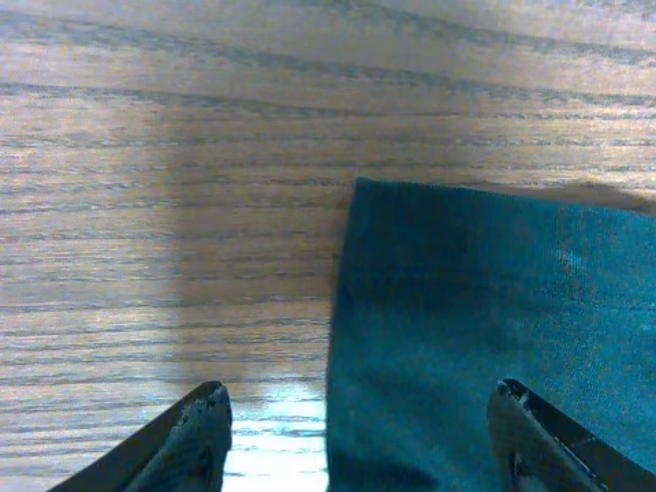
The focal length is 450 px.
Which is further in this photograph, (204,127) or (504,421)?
(204,127)

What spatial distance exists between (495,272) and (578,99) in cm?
5.3

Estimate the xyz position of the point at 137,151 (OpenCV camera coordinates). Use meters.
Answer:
(-0.050, -0.025, 0.121)

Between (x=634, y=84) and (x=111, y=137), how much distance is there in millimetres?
143

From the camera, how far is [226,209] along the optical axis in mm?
121

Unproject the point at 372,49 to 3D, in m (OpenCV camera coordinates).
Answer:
(0.012, -0.052, 0.118)

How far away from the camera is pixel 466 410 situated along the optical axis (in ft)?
0.403

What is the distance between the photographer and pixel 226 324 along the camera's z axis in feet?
0.403

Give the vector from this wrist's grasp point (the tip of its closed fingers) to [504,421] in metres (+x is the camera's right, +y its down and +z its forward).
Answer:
(0.029, 0.001, -0.010)

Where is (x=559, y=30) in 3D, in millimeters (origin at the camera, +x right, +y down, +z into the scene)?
(64, -59, 117)

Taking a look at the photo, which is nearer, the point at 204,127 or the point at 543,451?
the point at 543,451

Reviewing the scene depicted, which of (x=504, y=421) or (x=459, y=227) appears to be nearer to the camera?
(x=504, y=421)

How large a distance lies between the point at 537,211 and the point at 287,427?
9.2 cm

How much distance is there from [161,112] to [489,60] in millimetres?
89

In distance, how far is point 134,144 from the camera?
0.121 meters

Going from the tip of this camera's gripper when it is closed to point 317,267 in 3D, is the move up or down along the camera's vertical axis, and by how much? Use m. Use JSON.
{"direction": "up", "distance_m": 0.028}

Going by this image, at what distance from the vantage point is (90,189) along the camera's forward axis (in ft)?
0.398

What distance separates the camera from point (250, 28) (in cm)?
11.8

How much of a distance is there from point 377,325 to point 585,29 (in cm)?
10.0

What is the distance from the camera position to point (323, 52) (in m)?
0.118

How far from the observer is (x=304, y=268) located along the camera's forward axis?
0.399 ft

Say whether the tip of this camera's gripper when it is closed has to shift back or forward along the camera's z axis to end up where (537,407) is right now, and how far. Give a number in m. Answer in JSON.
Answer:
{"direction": "back", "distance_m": 0.021}

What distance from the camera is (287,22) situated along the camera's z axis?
0.118 m

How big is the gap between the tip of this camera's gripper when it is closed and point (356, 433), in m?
0.034

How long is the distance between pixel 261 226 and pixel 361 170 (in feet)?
0.101
